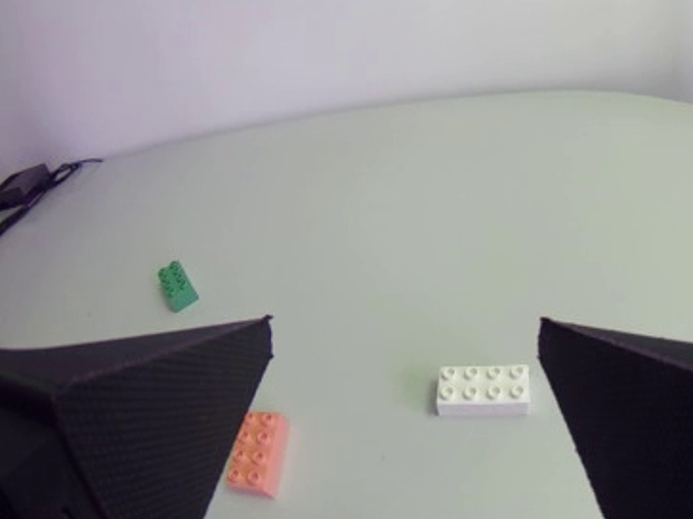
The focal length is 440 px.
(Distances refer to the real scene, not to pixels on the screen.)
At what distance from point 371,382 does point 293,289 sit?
5.62 inches

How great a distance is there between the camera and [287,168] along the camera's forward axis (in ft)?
2.089

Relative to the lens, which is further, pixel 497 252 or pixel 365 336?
pixel 497 252

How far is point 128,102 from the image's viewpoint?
2.783 ft

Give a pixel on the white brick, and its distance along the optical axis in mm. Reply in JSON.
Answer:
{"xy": [483, 388], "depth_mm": 278}

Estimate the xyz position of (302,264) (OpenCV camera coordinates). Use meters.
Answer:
(-0.046, 0.005, 0.459)

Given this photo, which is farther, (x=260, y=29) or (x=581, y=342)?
(x=260, y=29)

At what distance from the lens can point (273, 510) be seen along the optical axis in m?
0.266

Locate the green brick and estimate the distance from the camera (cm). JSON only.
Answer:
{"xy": [176, 287], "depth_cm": 45.2}

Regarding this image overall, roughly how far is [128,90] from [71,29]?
0.731 feet

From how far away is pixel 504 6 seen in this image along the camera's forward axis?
573mm

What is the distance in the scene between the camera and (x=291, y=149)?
2.256 ft

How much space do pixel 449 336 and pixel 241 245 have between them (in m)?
0.282

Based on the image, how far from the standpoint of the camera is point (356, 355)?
352 millimetres

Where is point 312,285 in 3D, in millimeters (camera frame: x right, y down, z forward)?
(-34, 26, 430)

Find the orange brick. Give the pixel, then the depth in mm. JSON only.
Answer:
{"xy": [256, 456], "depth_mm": 278}

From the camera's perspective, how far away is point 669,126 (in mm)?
476

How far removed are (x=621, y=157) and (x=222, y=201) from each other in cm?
54.7

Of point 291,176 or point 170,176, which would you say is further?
point 170,176

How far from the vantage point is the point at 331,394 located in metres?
0.331
